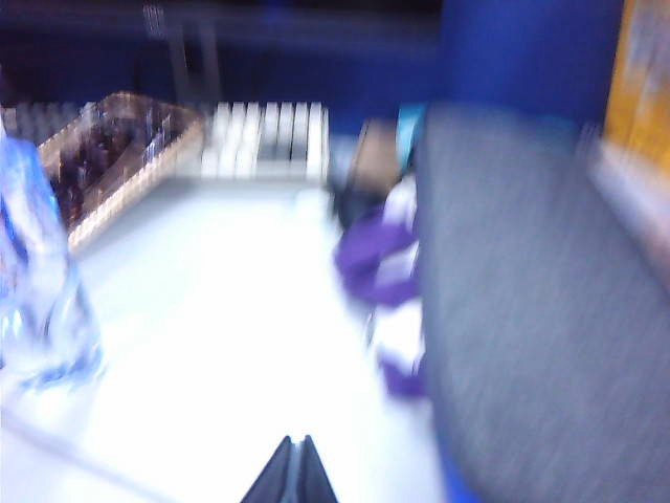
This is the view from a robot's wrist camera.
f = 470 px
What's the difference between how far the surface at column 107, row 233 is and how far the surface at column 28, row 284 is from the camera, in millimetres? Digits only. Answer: 204
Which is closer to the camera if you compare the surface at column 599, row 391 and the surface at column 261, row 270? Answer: surface at column 599, row 391
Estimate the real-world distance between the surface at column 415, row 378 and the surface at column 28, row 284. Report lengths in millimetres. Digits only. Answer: 229
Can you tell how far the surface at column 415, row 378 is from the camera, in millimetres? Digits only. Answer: 292
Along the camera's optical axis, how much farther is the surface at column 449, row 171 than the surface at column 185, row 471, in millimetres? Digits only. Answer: 133
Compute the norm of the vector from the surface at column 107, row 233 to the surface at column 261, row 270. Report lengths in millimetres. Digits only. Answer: 170
